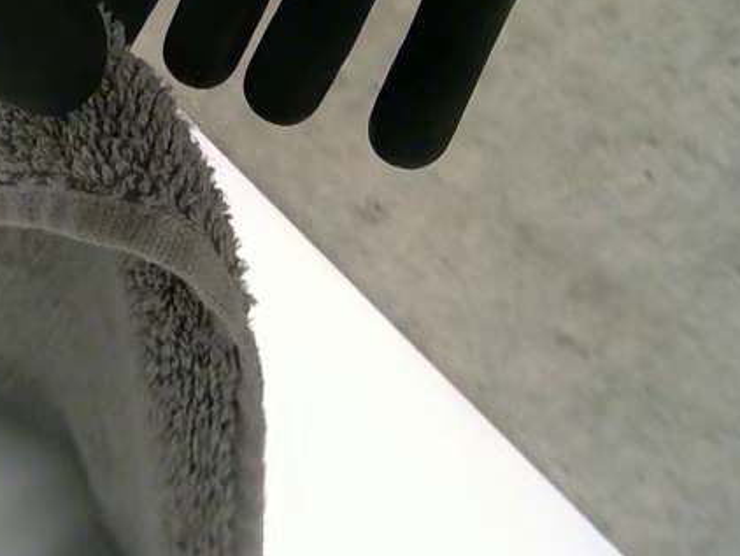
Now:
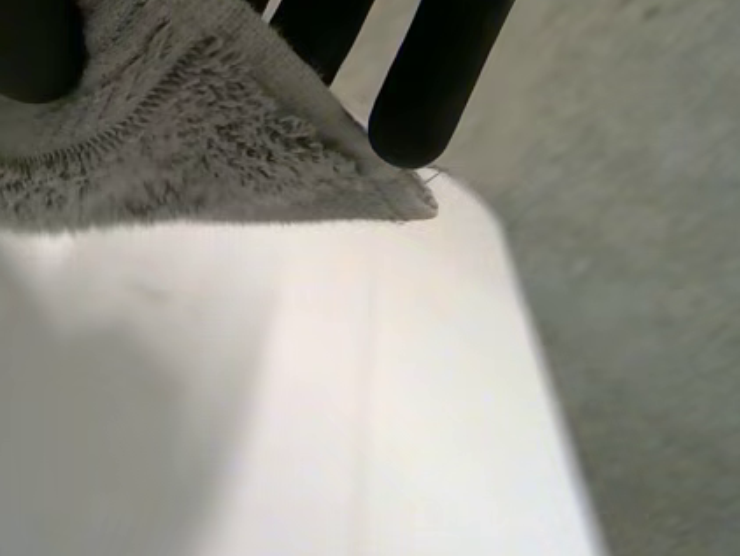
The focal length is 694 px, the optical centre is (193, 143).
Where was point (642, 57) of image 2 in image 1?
out of view
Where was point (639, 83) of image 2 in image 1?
out of view
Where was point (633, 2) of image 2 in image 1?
out of view
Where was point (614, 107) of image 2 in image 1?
out of view
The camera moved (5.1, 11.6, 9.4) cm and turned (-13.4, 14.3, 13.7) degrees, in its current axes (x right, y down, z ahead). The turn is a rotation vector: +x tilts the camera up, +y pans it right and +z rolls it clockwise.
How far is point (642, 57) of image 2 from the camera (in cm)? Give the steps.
In image 1: out of view, so can't triangulate
Depth by eye ≈ 55.9 cm
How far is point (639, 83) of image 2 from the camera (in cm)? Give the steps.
In image 1: out of view, so can't triangulate
Depth by eye ≈ 56.8 cm
